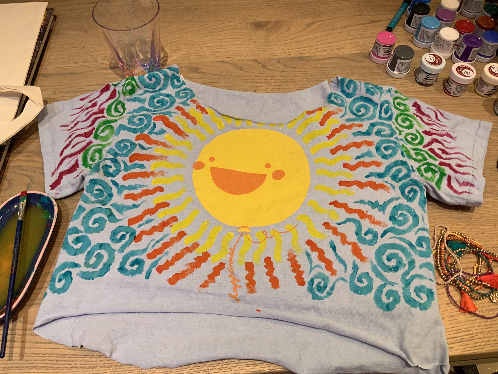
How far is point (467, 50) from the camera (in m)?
0.827
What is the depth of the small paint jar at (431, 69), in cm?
82.0
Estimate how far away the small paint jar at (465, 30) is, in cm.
87.1
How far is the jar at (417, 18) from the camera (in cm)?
90.0
